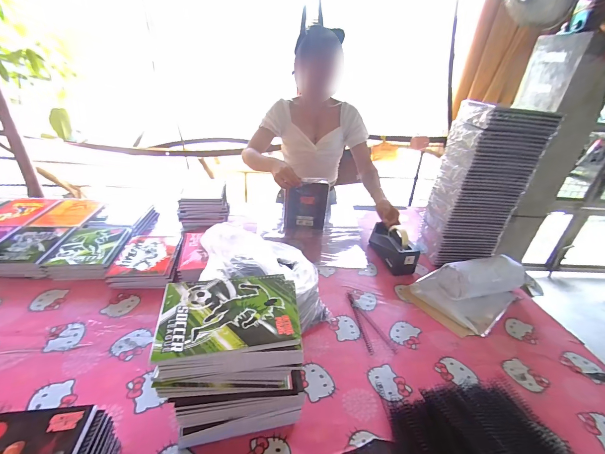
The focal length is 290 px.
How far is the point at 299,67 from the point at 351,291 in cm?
96.1

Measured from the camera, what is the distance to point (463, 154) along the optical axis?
85.1 centimetres

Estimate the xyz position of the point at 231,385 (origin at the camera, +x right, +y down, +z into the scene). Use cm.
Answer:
(-10.9, 24.1, 44.8)

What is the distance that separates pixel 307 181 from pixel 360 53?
1.668 meters

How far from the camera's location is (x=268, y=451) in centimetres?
49.0

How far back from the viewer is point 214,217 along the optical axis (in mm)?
1102

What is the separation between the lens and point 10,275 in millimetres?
798

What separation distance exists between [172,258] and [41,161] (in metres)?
1.353

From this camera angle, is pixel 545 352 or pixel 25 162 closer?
pixel 545 352

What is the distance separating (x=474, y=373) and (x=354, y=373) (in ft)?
0.876

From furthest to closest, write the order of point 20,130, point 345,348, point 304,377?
1. point 20,130
2. point 345,348
3. point 304,377

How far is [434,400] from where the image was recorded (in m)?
0.539

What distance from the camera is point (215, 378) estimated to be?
432 millimetres

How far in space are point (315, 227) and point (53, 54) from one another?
76.11 inches

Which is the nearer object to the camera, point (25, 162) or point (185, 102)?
point (25, 162)

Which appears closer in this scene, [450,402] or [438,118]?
[450,402]

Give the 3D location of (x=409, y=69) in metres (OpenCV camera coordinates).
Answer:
(0.762, -1.128, 2.100)

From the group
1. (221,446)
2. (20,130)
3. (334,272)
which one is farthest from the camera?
(20,130)

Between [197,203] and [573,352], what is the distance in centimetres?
117.8

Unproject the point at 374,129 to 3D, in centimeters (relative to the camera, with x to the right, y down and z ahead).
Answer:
(58.2, -78.8, 238.1)

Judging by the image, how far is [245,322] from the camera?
0.437m

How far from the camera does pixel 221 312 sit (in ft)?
1.478

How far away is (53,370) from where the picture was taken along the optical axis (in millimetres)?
583
